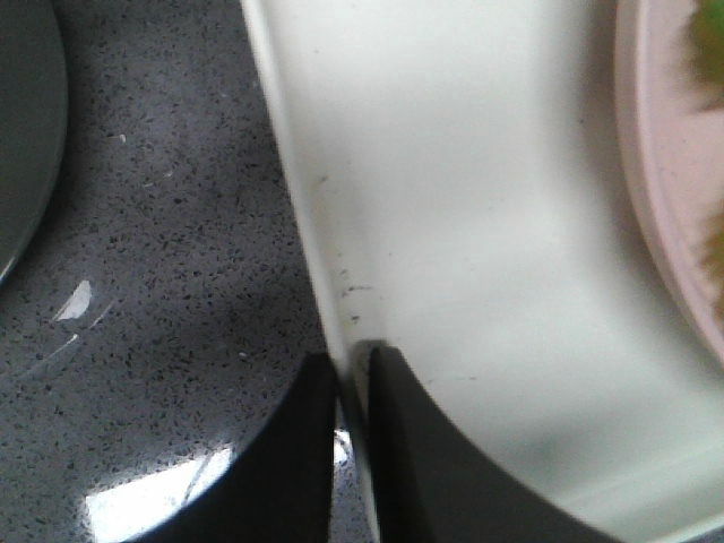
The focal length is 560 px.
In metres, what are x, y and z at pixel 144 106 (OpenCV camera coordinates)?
(-0.091, -0.063, 0.250)

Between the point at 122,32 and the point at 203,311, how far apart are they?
0.429ft

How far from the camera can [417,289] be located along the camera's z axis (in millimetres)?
128

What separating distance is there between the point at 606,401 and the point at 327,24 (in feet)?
0.36

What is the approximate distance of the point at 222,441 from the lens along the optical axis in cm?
23.7

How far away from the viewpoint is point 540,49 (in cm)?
12.3

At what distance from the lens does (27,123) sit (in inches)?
8.78

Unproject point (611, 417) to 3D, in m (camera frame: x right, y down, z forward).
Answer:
(0.066, 0.043, 0.142)

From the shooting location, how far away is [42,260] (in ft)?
0.77

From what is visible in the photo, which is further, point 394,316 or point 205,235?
point 205,235

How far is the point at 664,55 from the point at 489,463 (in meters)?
0.10

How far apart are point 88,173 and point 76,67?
0.160 feet

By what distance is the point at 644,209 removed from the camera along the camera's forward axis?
125 mm

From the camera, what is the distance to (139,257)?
24.1 cm

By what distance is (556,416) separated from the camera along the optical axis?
5.48 inches

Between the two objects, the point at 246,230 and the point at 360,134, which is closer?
the point at 360,134

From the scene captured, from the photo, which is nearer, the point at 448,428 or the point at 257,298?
the point at 448,428

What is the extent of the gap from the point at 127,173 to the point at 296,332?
101mm

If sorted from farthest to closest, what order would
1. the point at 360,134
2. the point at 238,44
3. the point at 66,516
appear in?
the point at 238,44
the point at 66,516
the point at 360,134

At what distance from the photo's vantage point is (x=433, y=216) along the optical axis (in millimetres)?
126

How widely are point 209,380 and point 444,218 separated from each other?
152mm

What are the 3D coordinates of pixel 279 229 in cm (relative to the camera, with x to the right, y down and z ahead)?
(-3.1, -0.9, 24.9)

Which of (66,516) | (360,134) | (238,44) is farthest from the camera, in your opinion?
(238,44)
